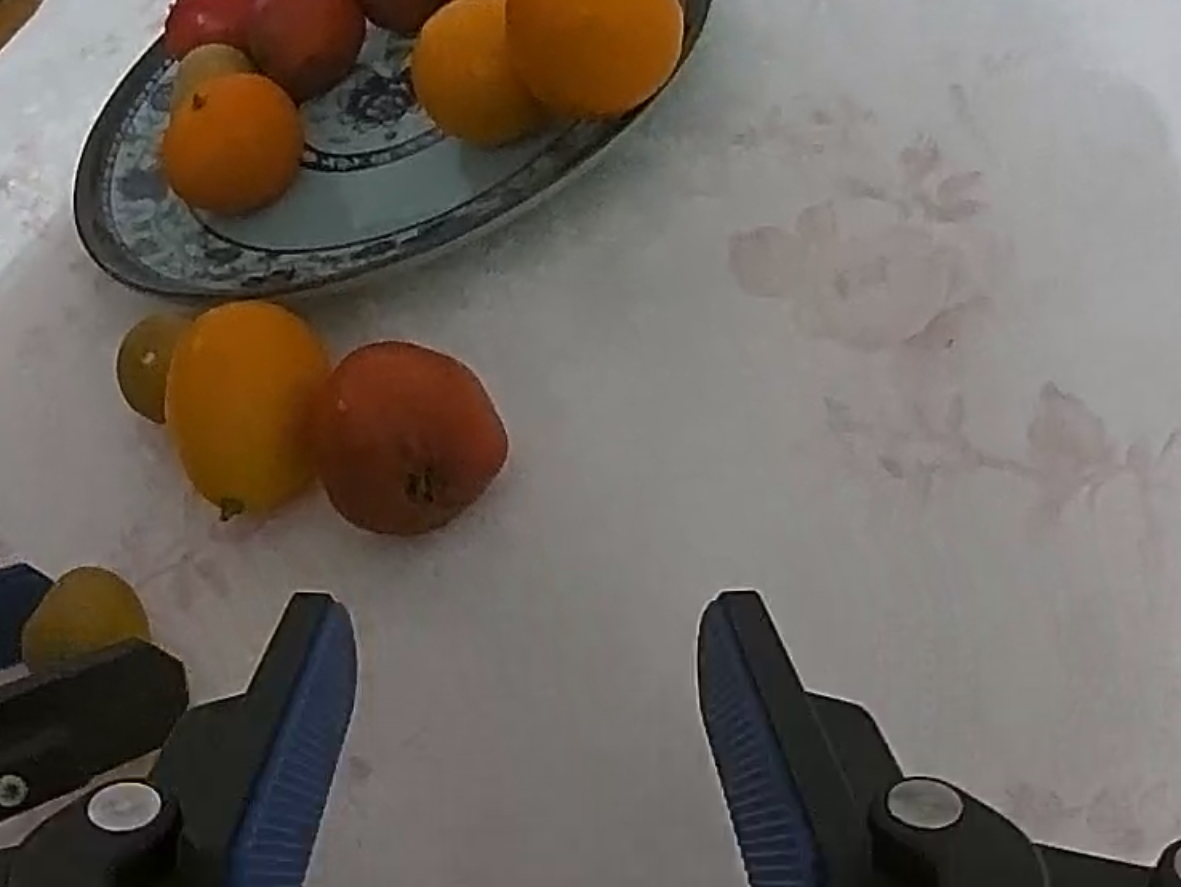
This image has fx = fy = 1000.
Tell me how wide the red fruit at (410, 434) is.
1.2 in

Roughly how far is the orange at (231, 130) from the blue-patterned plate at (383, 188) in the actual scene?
1.5 in

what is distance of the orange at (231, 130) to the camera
8.5 in

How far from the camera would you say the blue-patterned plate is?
8.8 in

